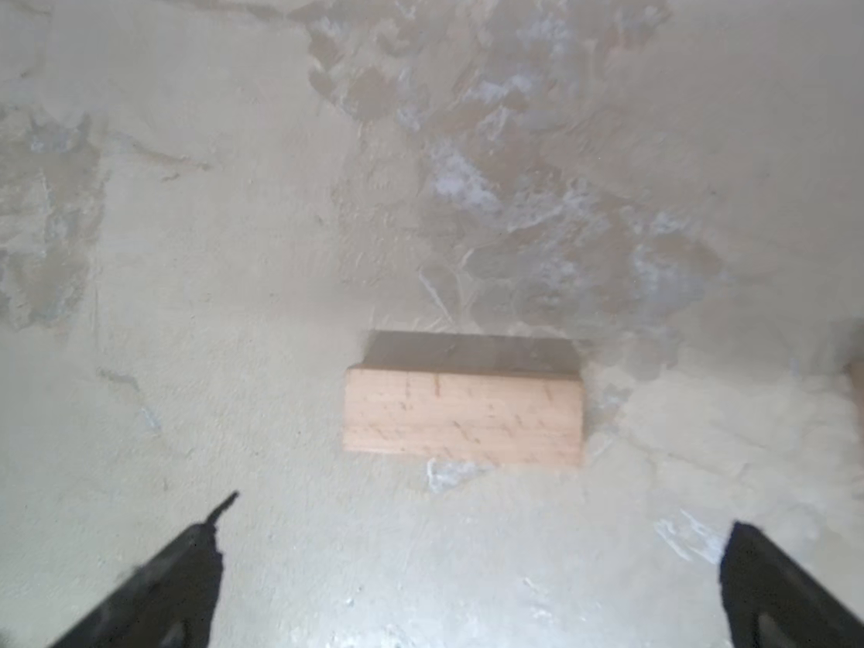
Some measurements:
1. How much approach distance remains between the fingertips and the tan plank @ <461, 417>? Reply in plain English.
The remaining forward travel before the fingers are even with the tan plank @ <461, 417> is 63mm.
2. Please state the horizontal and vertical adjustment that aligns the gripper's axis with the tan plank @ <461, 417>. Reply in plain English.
To line the gripper up with the tan plank @ <461, 417> in its own frame, it should move 1mm left and 24mm down.
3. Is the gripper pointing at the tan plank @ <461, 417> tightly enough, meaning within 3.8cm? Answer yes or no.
Yes
